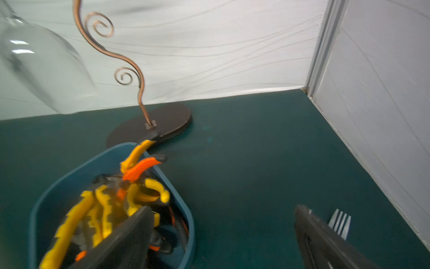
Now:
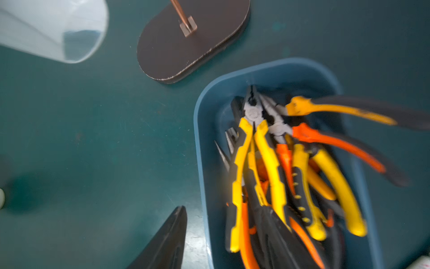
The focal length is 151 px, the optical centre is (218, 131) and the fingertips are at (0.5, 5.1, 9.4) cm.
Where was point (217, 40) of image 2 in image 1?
[167, 131]
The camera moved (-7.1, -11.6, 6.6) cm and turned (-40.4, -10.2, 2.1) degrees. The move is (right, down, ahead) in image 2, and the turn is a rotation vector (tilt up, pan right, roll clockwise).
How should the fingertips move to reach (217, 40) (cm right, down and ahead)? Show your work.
Match in image 1: (167, 131)
Lens distortion: small
Without the rotation = (167, 131) rotated by (40.4, 10.2, -2.1) degrees = (184, 8)
Disparity in x = 184 - 217 = -33 px
Pixels from centre = 184 - 218 = -34 px
Depth = (focal length * move right - pixels from centre * move ahead) / disparity = (151 * (-7.1) - (-34) * 6.6) / (-33) = (-1072.1 - (-224.4)) / (-33) = -847.7 / (-33) = 25.7 cm
Right of the camera: about -0.3 cm
Down from the camera: about -14.4 cm
From the fingertips = (right, down, depth) - fingertips = (-0.3, -14.4, 25.7) - (0.5, 5.1, 9.4) = (-0.8, -19.5, 16.3) cm
Between the fingers? no
